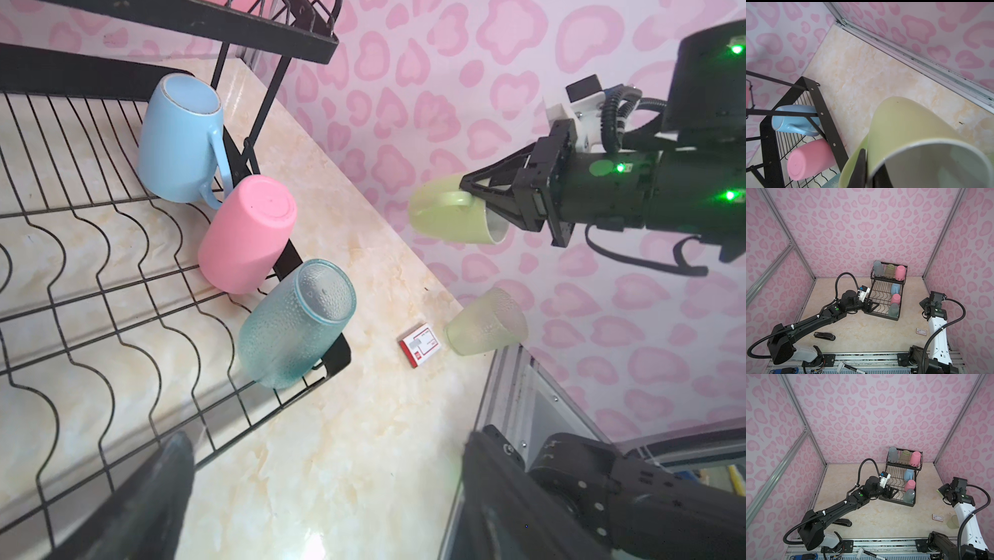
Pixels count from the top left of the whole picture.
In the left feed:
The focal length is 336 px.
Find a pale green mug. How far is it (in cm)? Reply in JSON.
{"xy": [446, 217], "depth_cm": 37.9}
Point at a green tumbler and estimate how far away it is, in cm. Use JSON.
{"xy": [487, 322], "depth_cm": 48.5}
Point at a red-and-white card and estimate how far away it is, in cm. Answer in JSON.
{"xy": [422, 344], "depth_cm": 49.0}
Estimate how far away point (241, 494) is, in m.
0.293
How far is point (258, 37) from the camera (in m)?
0.221
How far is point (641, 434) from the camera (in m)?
0.603
